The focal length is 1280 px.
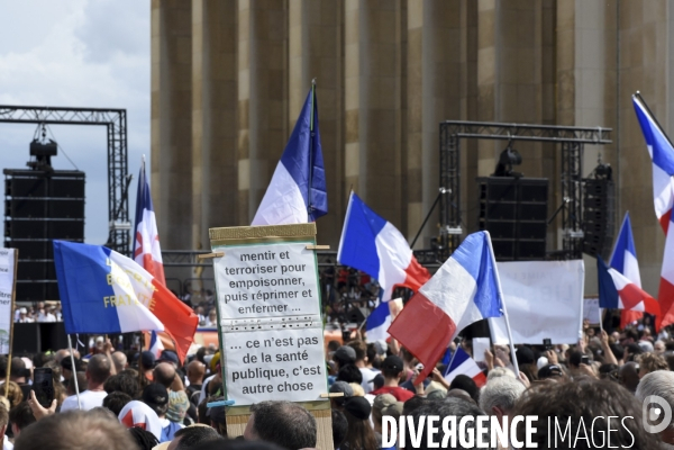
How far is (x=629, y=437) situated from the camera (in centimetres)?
315

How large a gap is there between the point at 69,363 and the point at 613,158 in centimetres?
2399

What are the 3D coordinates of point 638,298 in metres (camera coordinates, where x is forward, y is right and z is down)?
(19.16, 4.52, 1.10)

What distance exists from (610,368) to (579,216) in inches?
634

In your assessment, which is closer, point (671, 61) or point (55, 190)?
point (55, 190)

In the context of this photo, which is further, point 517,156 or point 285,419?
point 517,156

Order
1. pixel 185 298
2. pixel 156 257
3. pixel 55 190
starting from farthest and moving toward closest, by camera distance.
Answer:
pixel 185 298 → pixel 55 190 → pixel 156 257

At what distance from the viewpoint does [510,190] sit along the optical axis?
80.0 ft

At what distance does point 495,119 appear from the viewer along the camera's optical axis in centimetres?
3650

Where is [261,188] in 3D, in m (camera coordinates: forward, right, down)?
(48.25, -2.86, -1.38)

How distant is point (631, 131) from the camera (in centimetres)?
3391

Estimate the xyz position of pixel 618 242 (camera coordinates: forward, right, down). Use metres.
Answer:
(22.03, 4.85, 0.30)

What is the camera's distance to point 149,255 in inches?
651

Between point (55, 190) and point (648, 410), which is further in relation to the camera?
point (55, 190)

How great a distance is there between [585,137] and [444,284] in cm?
2482

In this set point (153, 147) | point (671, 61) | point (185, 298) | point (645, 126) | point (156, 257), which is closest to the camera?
point (645, 126)

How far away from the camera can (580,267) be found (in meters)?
14.4

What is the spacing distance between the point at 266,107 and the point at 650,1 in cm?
1928

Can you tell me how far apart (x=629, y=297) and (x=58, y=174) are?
979 cm

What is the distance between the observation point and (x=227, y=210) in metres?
51.5

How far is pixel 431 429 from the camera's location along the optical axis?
13.4ft

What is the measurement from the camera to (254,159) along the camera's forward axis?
4838 centimetres

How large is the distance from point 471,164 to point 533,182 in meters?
16.5
